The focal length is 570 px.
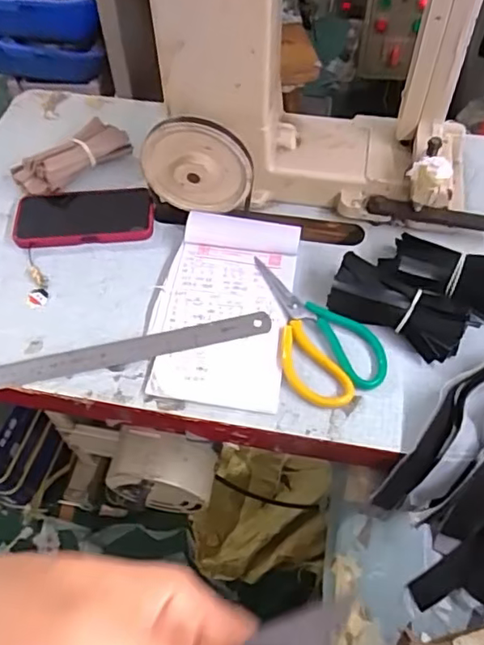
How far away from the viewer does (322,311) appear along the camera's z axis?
0.619m

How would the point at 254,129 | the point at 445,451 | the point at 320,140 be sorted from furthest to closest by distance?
the point at 320,140, the point at 254,129, the point at 445,451

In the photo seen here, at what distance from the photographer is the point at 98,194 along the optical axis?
0.729 metres

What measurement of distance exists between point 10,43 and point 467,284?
1621mm

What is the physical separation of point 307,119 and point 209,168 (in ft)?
0.667

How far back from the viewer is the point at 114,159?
2.463 feet

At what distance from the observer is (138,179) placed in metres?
0.747

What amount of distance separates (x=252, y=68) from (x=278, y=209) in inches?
7.29

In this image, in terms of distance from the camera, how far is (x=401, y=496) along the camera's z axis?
1.761 ft

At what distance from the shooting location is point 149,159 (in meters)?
0.632

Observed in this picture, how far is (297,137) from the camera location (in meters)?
0.725

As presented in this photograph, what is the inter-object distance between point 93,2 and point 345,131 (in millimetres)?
1112

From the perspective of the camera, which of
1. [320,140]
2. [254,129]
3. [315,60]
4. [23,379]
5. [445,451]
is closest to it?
[445,451]

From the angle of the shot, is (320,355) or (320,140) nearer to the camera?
(320,355)

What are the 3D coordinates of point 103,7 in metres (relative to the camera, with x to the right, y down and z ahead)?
(-0.372, -0.845, 1.511)

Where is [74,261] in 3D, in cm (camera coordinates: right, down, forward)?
(-19.9, -7.3, 67.7)

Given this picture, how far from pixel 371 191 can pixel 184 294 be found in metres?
0.267

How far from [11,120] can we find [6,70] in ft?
3.750

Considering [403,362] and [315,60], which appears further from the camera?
[315,60]

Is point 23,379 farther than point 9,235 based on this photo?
No

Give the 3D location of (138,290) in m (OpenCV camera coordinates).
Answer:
(-0.115, -0.036, 0.638)

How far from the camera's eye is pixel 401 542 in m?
0.560

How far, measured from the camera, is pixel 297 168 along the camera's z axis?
0.705m
